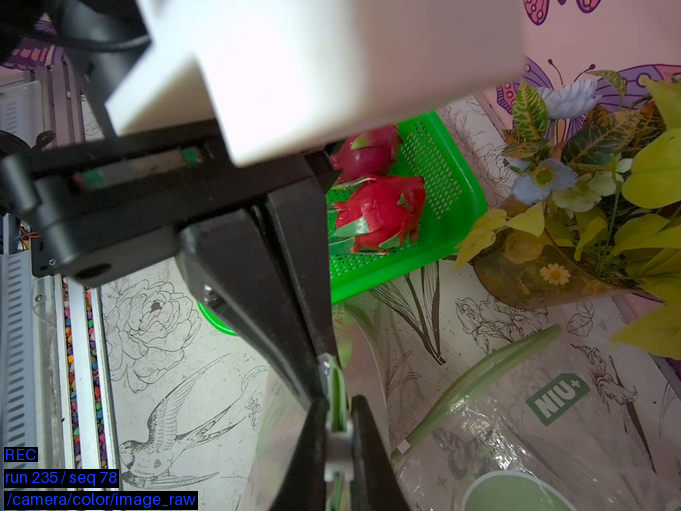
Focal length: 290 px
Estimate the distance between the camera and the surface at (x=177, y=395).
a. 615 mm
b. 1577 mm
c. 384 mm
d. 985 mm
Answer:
c
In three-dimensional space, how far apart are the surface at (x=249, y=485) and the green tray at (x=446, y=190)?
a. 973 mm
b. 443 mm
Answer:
b
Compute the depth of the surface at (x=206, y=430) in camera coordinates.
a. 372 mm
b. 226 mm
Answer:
a
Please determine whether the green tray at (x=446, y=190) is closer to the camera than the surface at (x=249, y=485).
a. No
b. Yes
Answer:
a
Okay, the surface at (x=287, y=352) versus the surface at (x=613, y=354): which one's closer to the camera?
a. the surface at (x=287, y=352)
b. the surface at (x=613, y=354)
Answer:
a
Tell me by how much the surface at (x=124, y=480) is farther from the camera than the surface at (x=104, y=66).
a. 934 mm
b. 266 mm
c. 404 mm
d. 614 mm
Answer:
b
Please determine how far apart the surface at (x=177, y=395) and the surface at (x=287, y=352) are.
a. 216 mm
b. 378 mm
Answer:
b
